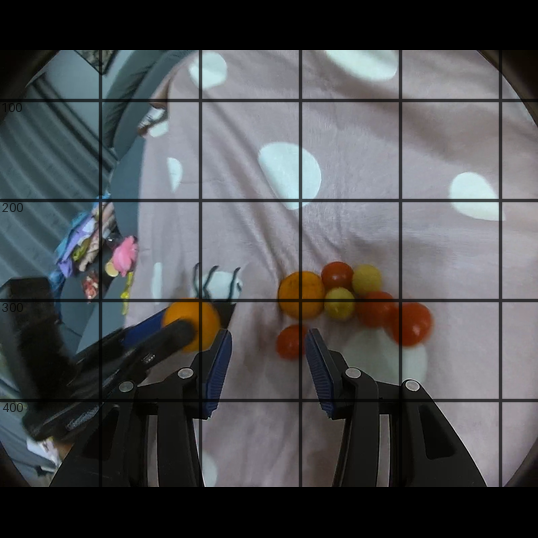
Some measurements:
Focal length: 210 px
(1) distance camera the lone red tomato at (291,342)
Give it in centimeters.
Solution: 15.6cm
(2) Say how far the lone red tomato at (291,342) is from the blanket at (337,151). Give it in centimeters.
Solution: 17.7cm
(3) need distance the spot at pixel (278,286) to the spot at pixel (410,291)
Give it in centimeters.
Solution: 11.1cm
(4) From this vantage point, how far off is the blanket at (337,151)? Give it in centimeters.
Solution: 16.2cm
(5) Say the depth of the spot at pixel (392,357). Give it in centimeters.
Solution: 12.1cm
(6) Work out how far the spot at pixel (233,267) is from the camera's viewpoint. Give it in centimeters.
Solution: 20.8cm
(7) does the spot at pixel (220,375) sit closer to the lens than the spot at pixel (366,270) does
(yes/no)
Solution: yes
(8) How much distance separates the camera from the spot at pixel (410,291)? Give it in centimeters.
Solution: 13.6cm
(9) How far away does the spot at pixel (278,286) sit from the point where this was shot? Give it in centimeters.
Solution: 17.9cm
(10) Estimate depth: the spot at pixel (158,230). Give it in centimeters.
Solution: 31.6cm
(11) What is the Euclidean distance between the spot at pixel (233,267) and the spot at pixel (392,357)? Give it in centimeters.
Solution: 16.5cm
